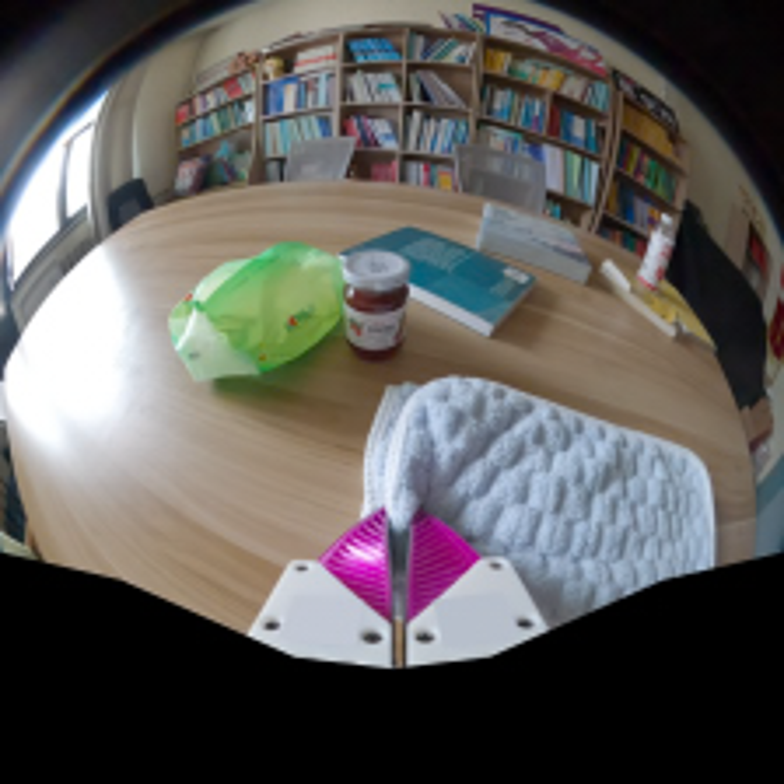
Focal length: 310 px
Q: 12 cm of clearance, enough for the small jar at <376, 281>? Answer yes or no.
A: yes
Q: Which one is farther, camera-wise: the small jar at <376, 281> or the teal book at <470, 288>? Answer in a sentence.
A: Comparing the teal book at <470, 288> and the small jar at <376, 281>, the more distant object is the teal book.
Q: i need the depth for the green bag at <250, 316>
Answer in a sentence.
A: The range from the camera to the green bag at <250, 316> is 25.2 cm.
